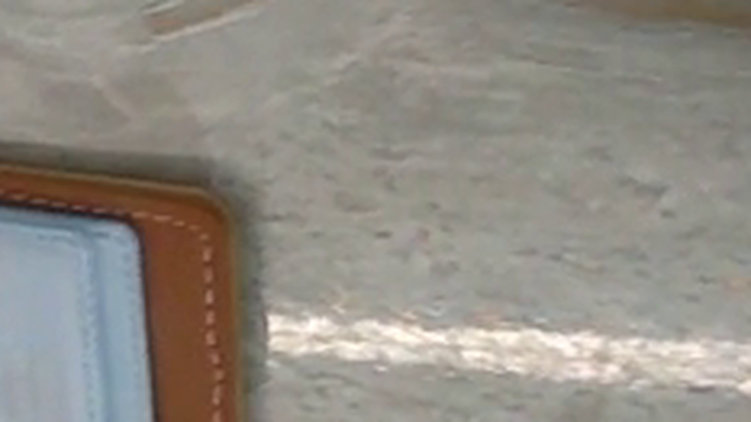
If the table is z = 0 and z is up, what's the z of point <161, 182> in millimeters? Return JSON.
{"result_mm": 0}
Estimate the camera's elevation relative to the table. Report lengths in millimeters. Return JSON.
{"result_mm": 141}
